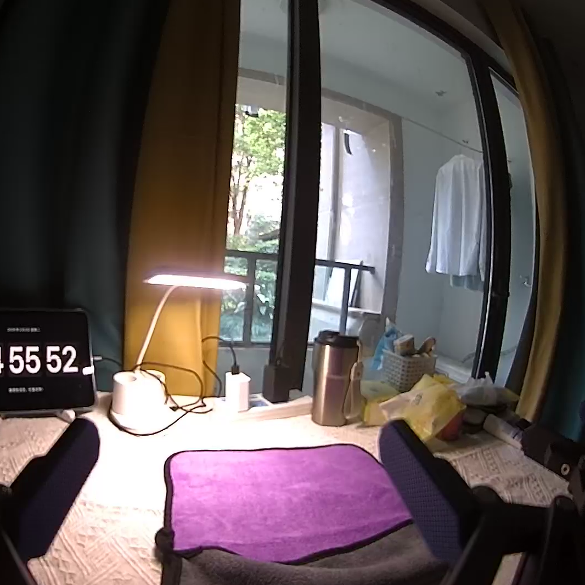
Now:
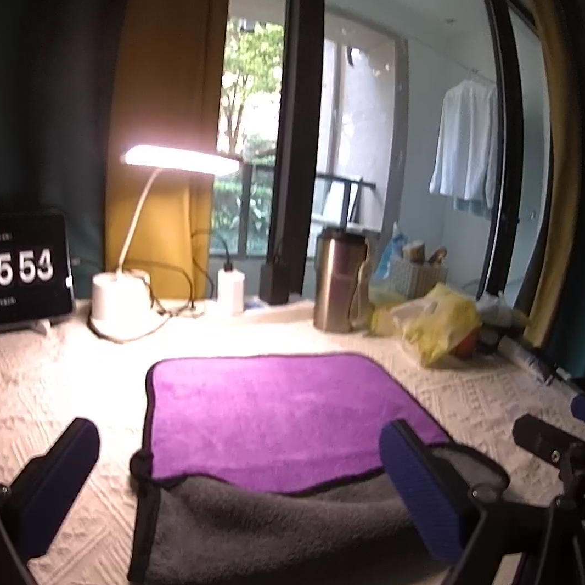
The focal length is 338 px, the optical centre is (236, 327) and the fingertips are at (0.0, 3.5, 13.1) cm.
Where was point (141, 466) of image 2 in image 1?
[165, 540]
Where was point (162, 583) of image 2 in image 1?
out of view
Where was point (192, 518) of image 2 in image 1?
[208, 580]
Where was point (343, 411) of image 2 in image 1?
[334, 497]
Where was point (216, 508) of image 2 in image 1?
[226, 573]
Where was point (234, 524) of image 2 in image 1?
[241, 584]
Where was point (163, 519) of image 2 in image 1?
[184, 581]
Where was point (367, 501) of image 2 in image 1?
[349, 567]
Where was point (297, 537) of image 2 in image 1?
out of view
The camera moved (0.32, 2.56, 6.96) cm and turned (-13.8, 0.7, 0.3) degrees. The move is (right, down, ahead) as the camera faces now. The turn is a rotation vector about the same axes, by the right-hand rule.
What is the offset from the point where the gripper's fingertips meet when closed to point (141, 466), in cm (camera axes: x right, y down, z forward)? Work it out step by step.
In image 1: (165, 540)
Lens distortion: too large to triangulate
Estimated depth ~ 23.8 cm
Right of the camera ~ -7.3 cm
Down from the camera ~ 10.8 cm
From the fingertips = (right, down, depth) - fingertips = (-7.3, 10.8, 23.8) - (0.0, 3.5, 13.1) = (-7.3, 7.3, 10.7) cm
Would the fingertips close on that exact spot? no
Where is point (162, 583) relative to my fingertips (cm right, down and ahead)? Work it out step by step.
In image 1: out of view, so can't triangulate
Estimated depth ~ 14.8 cm
Right of the camera ~ -4.2 cm
Down from the camera ~ 14.6 cm
From the fingertips = (right, down, depth) - fingertips = (-4.2, 14.6, 14.8) - (0.0, 3.5, 13.1) = (-4.2, 11.1, 1.7) cm
Would the fingertips close on that exact spot? no
